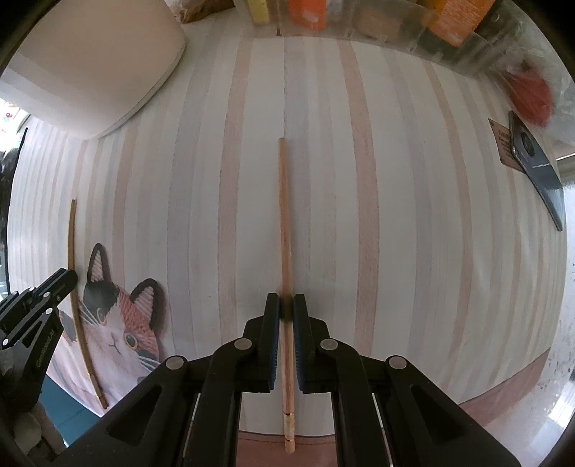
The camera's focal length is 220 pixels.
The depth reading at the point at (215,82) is 13.3 cm.
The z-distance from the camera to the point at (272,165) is 13.1 cm.
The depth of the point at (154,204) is 13.5 cm.
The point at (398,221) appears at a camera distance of 12.7 cm.
